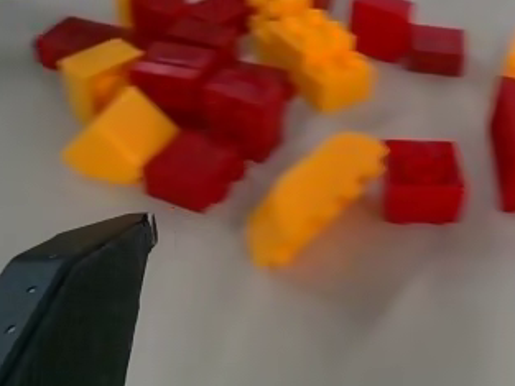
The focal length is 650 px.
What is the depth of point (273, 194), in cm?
23.4
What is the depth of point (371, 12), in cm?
34.7
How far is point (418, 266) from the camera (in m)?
0.251
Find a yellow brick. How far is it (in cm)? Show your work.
Location: (323, 181)
Edges: (250, 251), (372, 138)
Apparent span = sqrt((372 - 250)^2 + (251 - 138)^2) = 166 px
True span ≈ 6.5 cm
Depth = focal length * true span / apparent span = 650 * 6.5 / 166 = 25.5 cm
